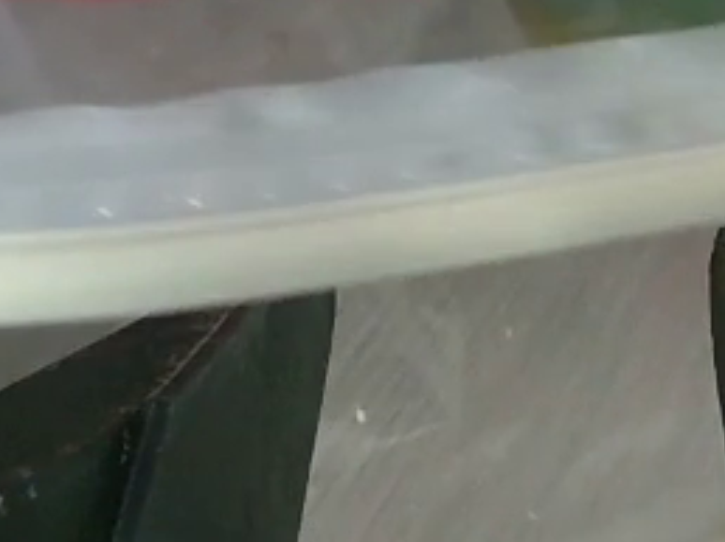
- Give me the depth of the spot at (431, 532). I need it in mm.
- 253 millimeters
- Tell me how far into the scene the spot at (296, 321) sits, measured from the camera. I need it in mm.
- 130 millimeters
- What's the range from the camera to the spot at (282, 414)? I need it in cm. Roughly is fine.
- 13 centimeters
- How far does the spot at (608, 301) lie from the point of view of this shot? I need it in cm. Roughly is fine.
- 30 centimeters
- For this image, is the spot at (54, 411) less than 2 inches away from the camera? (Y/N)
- N
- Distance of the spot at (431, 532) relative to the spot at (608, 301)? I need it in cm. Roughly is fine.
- 8 centimeters
